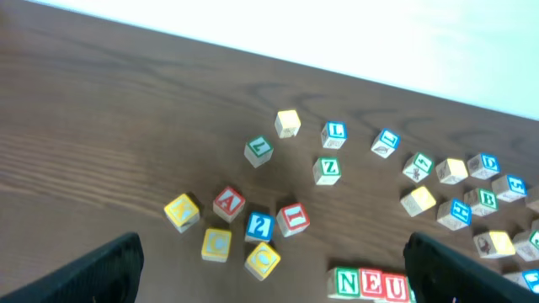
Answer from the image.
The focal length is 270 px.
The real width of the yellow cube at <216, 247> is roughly 2.9 cm.
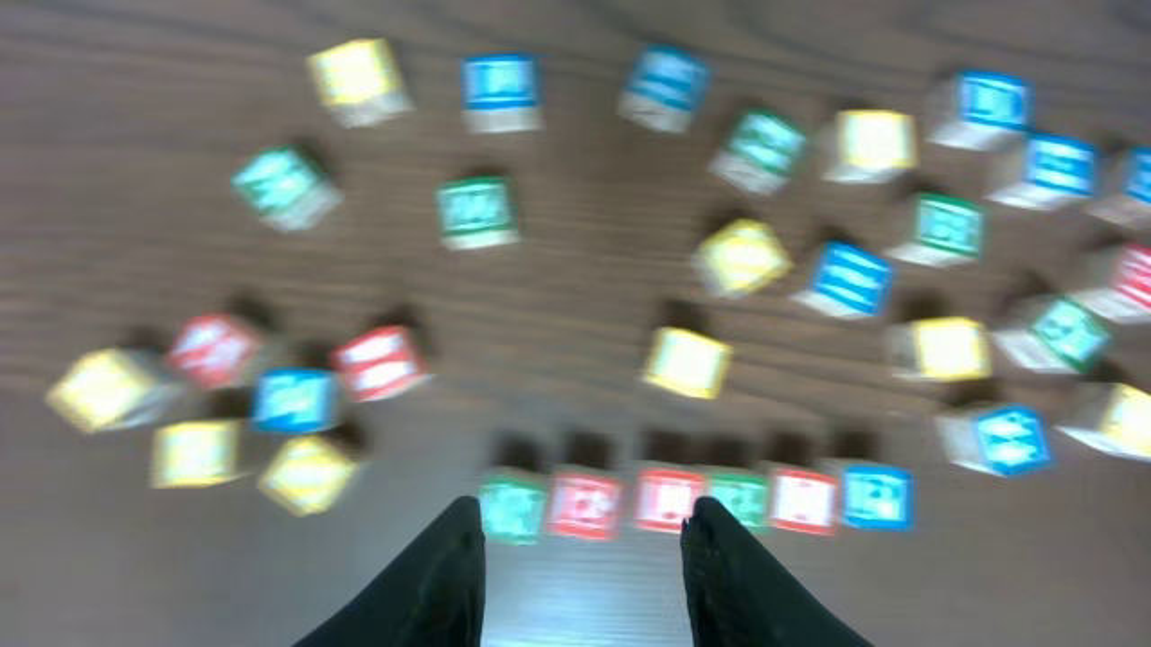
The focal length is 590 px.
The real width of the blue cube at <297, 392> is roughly 3.9 cm.
